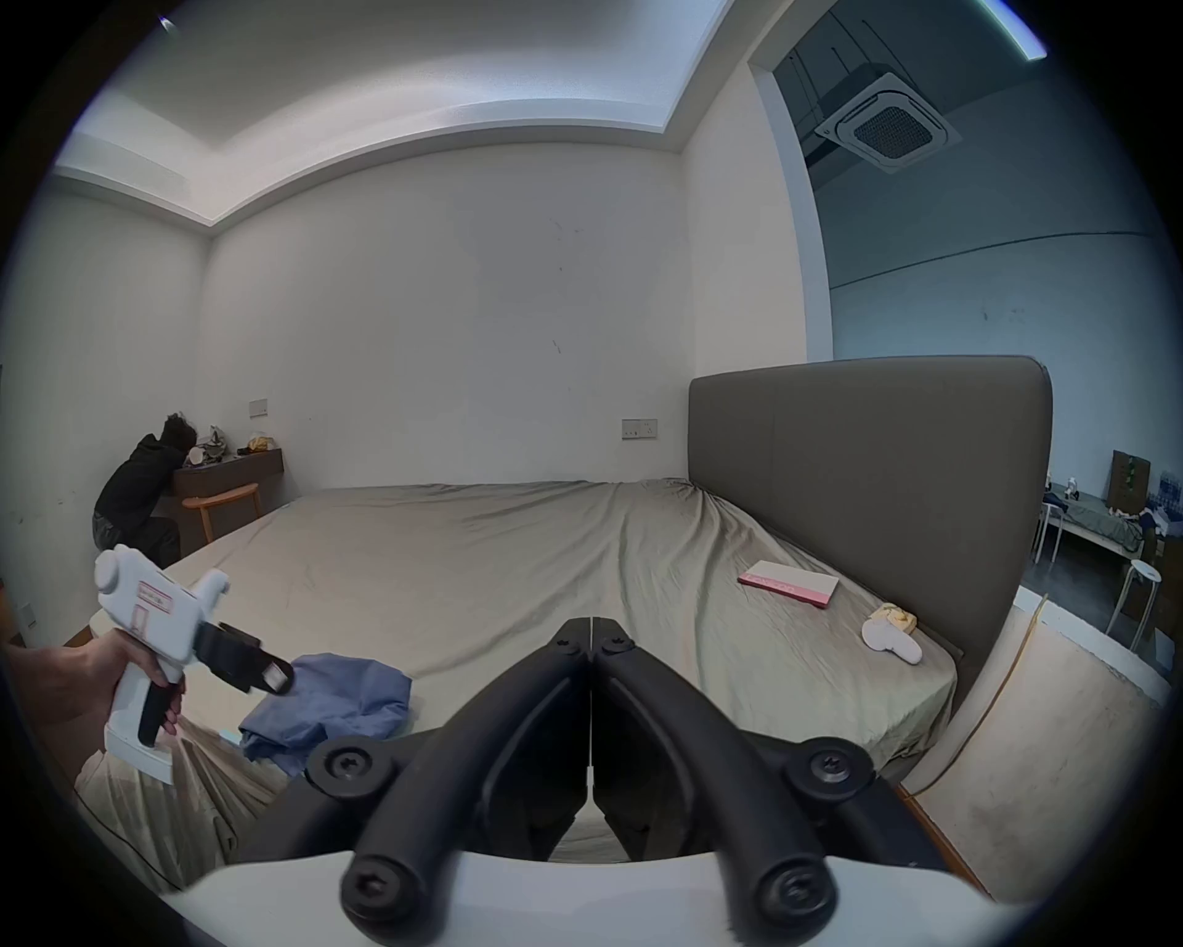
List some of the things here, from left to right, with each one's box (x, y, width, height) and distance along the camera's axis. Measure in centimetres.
- white wall socket: [622, 419, 36, 21]; 167.5 cm
- pink and white box: [738, 560, 100, 48]; 62.5 cm

